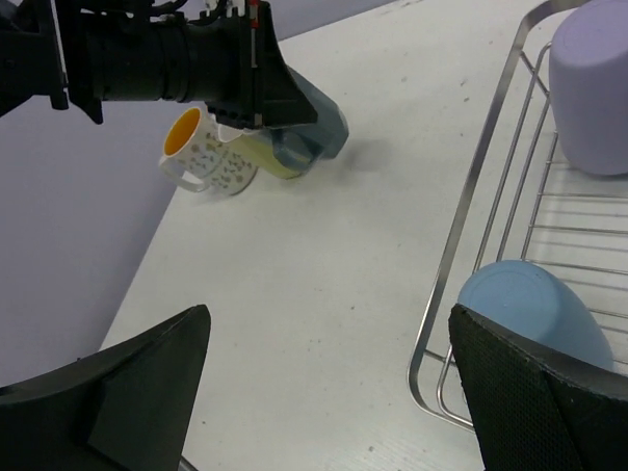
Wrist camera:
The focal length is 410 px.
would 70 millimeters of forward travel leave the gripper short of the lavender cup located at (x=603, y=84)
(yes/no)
yes
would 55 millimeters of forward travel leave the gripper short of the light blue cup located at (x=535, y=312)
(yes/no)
no
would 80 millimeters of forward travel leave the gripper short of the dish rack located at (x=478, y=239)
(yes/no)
yes
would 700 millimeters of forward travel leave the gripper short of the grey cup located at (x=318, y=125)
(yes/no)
no
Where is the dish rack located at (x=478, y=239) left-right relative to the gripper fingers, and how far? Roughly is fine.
right: 138 millimeters
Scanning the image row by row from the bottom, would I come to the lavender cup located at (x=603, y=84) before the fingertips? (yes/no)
no
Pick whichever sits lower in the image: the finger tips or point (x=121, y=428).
point (x=121, y=428)
